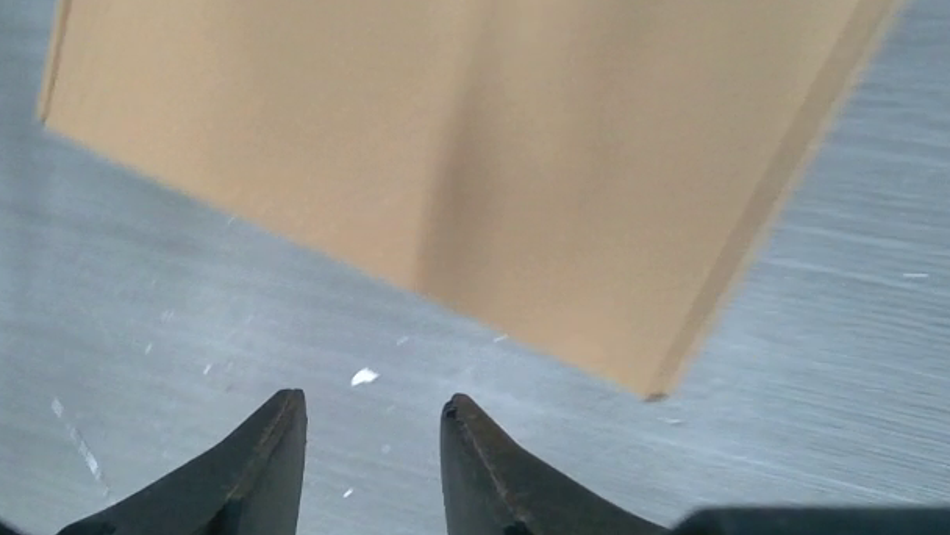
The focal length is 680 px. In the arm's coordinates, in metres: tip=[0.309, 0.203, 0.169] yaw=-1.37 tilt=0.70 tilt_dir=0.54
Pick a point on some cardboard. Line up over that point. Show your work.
Cardboard: at (508, 118)
Where the gripper would land: (470, 292)
Offset right in the picture ≈ 0.019 m
Offset up in the picture ≈ 0.069 m
Picture right, in the arm's axes = (cos(yaw), sin(yaw)) = (cos(-1.37), sin(-1.37)) = (0.199, -0.980)
Picture up, in the arm's axes = (-sin(yaw), cos(yaw)) = (0.980, 0.199)
Move = offset right × picture right + offset up × picture up = 0.019 × (0.199, -0.980) + 0.069 × (0.980, 0.199) = (0.071, -0.005) m
Goal = tip + move = (0.309, 0.203) + (0.071, -0.005) = (0.380, 0.198) m
Distance to move = √(0.071² + (-0.005)²) = 0.071 m
Lined up already (within 0.02 m)? 0.071 ≥ 0.02, so no
